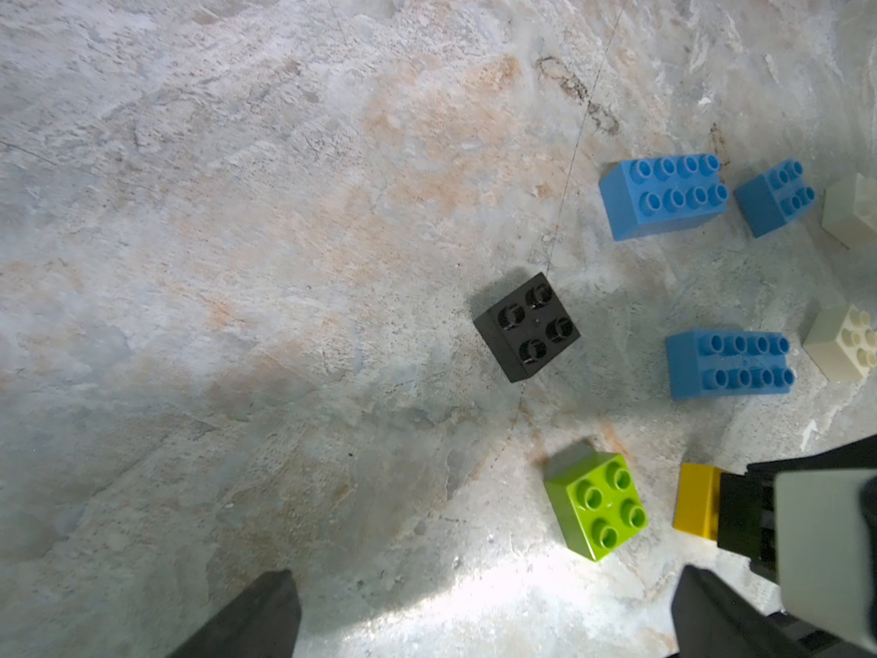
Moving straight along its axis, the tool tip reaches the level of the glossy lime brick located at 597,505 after 6 centimetres.
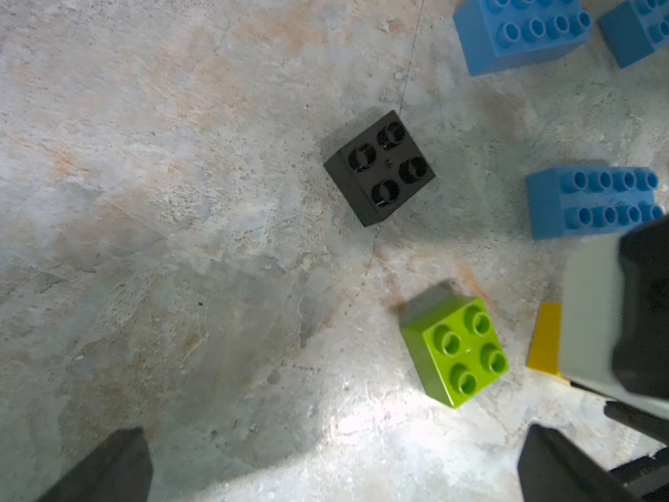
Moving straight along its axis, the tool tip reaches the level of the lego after 11 centimetres.
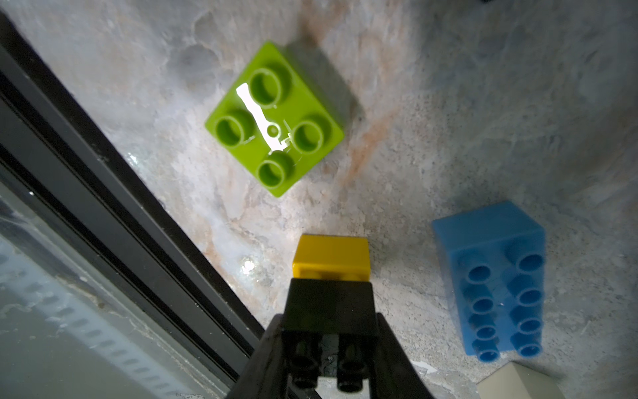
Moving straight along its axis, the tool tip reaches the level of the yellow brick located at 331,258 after 1 centimetre.
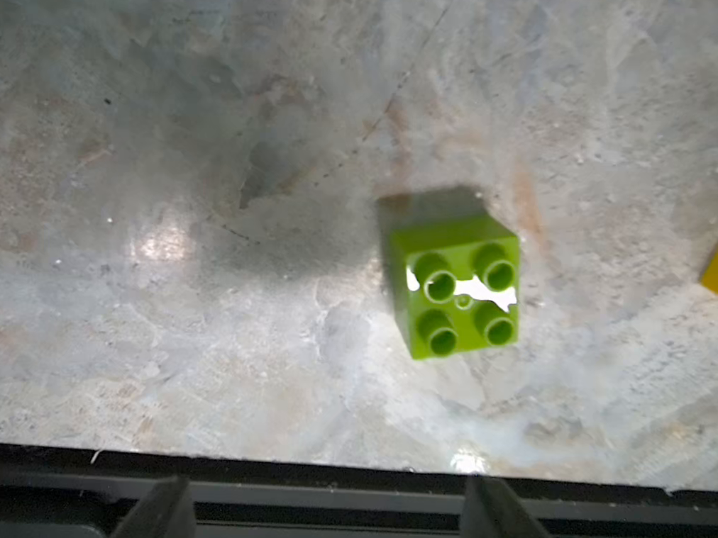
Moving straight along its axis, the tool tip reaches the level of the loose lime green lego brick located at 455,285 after 4 centimetres.
